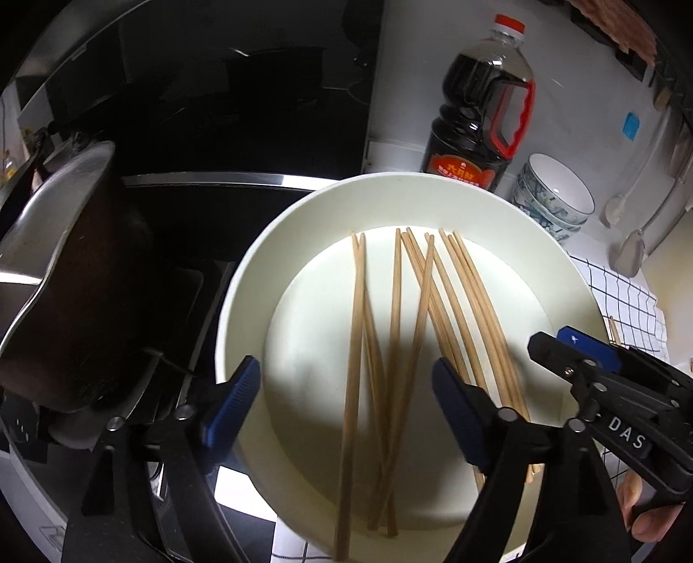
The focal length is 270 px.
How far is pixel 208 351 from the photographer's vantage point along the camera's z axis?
193mm

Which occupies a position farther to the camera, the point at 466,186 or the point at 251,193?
the point at 251,193

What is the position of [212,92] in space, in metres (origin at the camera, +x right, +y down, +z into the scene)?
(-0.153, -0.225, 0.213)

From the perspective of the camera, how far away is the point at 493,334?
0.193 metres

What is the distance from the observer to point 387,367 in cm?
17.6

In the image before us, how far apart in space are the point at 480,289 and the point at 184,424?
0.232 m

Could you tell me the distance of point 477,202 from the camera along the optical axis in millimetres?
219

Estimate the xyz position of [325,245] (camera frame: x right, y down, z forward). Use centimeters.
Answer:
(-1.8, -3.7, 22.4)

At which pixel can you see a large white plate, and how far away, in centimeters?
[251, 282], 15.4 centimeters

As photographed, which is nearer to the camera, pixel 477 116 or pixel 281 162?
pixel 477 116

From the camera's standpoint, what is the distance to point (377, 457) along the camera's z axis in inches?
5.69

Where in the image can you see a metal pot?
(65, 277)

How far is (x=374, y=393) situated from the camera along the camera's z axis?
0.540 ft

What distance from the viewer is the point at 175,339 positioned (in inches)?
6.92

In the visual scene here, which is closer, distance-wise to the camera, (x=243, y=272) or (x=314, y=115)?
(x=243, y=272)

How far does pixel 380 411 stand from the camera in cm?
15.8

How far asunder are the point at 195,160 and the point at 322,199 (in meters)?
0.249

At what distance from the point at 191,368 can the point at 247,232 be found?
0.502ft

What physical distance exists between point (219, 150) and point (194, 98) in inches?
3.28
